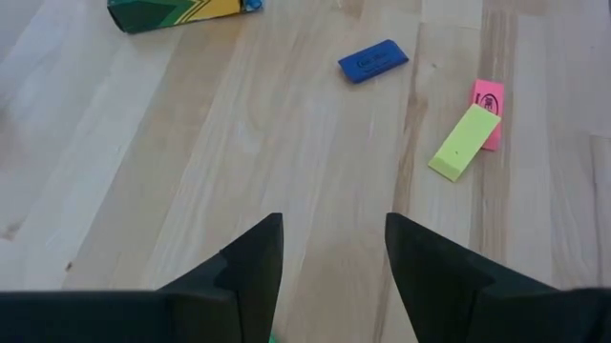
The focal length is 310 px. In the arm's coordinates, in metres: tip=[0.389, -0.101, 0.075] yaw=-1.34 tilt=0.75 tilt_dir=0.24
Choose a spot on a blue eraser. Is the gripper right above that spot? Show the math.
Blue eraser: pixel (380, 57)
Going straight down, the gripper lands at: (327, 257)
Error right in the picture ≈ 0.041 m
Error up in the picture ≈ 0.138 m
Picture right, in the arm's axes = (cos(yaw), sin(yaw)) = (cos(-1.34), sin(-1.34)) = (0.229, -0.973)
Picture up, in the arm's axes = (-sin(yaw), cos(yaw)) = (0.973, 0.229)
Move = error right * picture right + error up * picture up = 0.041 * (0.229, -0.973) + 0.138 * (0.973, 0.229) = (0.144, -0.008) m
Target = tip + move = (0.389, -0.101) + (0.144, -0.008) = (0.533, -0.109) m
Length of the move = sqrt(0.144^2 + (-0.008)^2) = 0.144 m
Lined up (within 0.02 m)? 0.144 >= 0.02, so no
